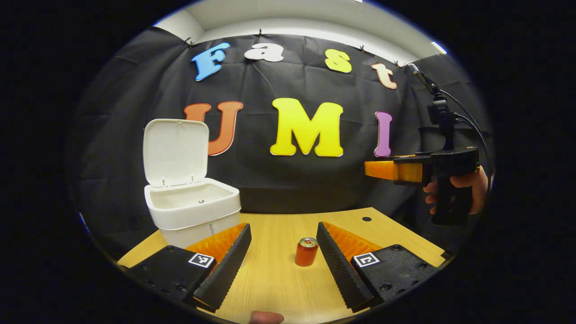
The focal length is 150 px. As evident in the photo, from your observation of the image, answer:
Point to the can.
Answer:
[307,252]

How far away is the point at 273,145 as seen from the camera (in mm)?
640

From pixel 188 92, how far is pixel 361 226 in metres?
1.237

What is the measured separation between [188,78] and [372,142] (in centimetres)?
117.8

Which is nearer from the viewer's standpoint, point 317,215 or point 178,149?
point 178,149

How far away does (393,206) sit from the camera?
31.45 inches

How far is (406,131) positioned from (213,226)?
3.845ft

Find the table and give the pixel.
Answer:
(279, 288)

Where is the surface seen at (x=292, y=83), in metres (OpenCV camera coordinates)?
(0.026, -0.480, 0.634)

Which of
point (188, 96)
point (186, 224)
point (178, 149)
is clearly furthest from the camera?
point (188, 96)

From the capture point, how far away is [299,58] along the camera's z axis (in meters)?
0.627

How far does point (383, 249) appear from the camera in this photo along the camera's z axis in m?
0.067

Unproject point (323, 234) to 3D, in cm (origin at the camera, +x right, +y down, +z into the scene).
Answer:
(3.4, 7.6, 12.2)

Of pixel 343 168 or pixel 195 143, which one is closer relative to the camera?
pixel 195 143

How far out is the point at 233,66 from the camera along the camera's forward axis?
0.600m

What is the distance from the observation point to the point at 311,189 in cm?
68.9

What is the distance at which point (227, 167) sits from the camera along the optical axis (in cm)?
62.8

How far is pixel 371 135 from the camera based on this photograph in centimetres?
68.7

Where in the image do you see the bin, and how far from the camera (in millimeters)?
(191,212), 197 millimeters

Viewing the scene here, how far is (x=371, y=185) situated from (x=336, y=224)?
0.351 meters
